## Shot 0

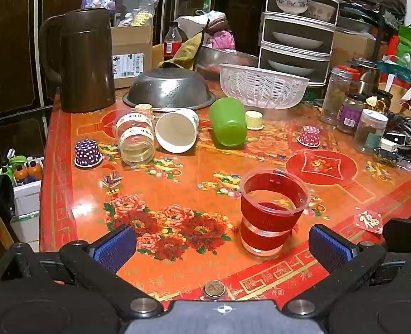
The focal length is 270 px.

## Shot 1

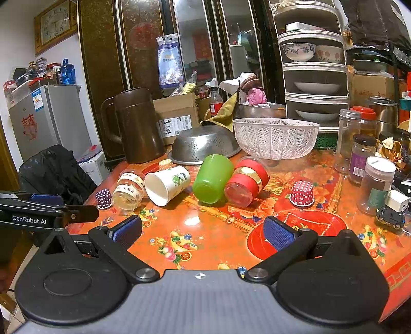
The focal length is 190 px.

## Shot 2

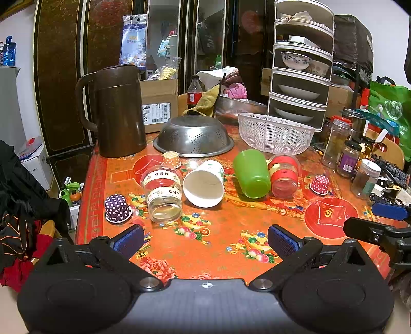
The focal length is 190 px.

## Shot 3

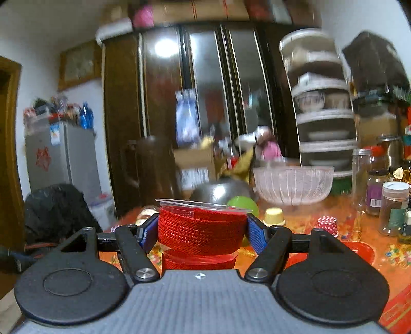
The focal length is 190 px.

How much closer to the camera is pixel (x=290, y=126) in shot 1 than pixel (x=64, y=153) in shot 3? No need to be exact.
79cm
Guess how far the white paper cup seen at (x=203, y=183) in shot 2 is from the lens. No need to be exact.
32cm
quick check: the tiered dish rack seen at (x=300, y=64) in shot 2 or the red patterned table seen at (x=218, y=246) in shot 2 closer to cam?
the red patterned table
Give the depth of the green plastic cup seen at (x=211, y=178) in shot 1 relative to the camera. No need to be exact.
34cm
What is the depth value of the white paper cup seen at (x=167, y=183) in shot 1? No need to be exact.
35cm
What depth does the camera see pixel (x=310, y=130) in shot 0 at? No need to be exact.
51cm
